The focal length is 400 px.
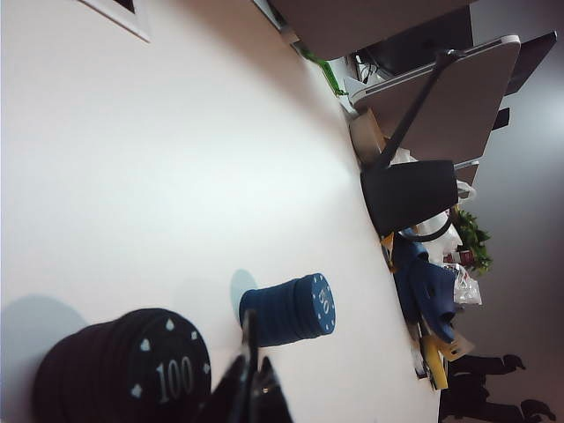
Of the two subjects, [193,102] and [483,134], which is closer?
[193,102]

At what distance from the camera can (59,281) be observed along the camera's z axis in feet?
0.508

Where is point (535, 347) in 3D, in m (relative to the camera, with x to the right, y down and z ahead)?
(2.095, 1.152, 3.424)

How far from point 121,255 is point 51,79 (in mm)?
83

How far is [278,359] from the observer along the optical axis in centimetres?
29.6

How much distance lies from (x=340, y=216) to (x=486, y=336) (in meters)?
3.548

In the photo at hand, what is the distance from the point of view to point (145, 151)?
222mm

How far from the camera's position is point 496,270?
11.306 feet

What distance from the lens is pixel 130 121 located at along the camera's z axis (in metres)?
0.218

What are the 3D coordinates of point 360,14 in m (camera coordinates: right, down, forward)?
(0.094, -0.260, 0.528)

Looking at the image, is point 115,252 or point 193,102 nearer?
point 115,252

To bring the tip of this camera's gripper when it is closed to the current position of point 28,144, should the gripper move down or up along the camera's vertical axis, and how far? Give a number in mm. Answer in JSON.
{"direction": "up", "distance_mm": 65}

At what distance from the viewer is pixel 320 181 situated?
52.9 cm

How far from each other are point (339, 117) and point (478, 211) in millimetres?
3060

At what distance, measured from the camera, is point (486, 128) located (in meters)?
1.258

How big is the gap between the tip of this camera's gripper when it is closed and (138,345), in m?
0.041

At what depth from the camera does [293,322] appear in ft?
0.813

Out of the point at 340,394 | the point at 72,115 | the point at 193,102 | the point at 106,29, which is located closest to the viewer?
the point at 72,115

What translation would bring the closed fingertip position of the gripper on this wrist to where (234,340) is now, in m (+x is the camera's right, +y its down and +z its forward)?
(-0.025, 0.042, 0.156)

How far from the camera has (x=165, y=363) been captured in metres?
0.122

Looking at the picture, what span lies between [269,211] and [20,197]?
220 millimetres

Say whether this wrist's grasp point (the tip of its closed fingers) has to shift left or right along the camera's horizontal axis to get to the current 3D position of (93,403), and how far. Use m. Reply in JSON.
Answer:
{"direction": "left", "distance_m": 0.047}

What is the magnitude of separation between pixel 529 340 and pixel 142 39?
13.184 ft

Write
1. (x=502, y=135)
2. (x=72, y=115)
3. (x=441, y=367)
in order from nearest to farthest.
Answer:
(x=72, y=115), (x=441, y=367), (x=502, y=135)

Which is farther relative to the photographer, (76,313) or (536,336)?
(536,336)

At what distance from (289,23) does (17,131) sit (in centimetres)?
43.1

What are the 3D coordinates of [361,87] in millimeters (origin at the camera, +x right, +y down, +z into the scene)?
(164, -284, 910)
